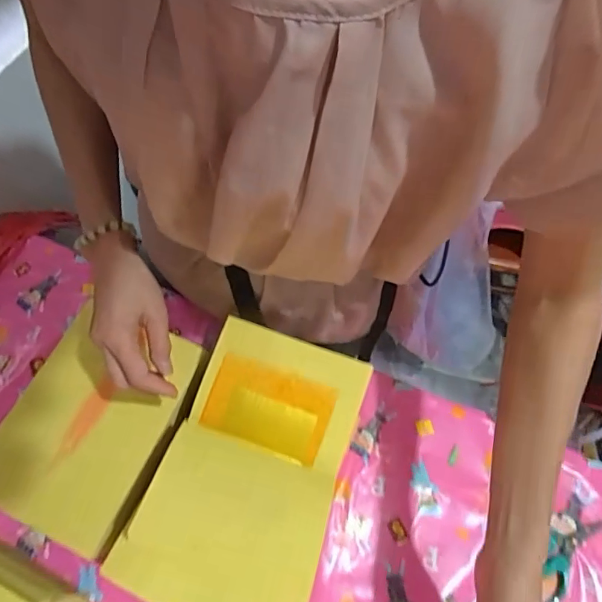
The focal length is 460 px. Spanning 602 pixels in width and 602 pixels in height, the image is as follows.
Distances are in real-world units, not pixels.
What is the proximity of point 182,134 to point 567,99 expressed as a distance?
0.194m

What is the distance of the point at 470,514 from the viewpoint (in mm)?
549

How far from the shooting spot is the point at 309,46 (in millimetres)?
196

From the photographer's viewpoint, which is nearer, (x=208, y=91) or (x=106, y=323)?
(x=208, y=91)

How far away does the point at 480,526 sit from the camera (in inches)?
21.31

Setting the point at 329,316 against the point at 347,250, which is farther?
the point at 329,316

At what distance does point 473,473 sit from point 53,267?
0.632 metres

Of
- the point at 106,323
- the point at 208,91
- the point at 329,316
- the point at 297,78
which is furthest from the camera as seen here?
the point at 329,316

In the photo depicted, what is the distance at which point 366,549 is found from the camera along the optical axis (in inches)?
20.78

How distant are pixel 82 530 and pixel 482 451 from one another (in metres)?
0.463

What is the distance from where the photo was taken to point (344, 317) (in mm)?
515

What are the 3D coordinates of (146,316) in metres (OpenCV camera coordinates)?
(-0.142, 0.015, 0.418)

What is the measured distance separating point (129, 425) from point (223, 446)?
0.406ft

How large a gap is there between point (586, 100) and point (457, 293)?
815mm

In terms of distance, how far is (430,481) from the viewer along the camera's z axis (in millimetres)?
567

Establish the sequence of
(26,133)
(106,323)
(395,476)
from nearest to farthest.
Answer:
(106,323) → (395,476) → (26,133)

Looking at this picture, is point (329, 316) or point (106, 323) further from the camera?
point (329, 316)

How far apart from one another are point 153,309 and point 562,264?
342mm

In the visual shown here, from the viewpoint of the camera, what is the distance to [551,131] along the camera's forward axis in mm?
227

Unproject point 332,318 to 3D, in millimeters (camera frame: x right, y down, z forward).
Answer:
(34, 20, 516)

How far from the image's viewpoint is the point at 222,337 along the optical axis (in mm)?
475

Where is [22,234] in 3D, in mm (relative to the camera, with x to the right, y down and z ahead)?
(-408, -97, 662)

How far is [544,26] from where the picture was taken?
0.194 metres
